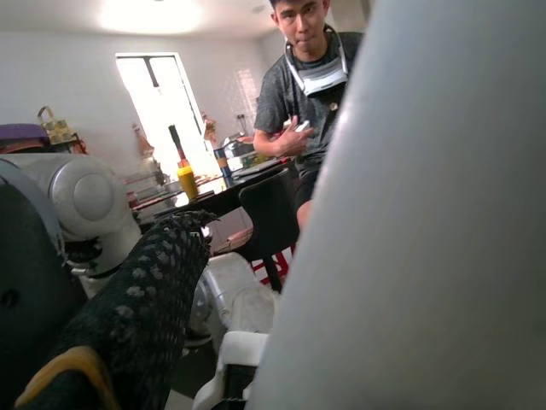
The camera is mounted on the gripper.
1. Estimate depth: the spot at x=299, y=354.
Depth: 2.9 inches.
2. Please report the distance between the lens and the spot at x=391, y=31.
Estimated at 3.1 inches.
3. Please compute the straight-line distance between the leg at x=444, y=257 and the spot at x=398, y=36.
It comes to 2.0 inches.
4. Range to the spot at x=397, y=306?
I'd say 2.6 inches.
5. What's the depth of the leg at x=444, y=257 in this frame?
The camera is 2.6 inches from the leg at x=444, y=257.
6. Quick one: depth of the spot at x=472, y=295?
The camera is 2.6 inches from the spot at x=472, y=295.
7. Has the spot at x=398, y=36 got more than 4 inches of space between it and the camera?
no
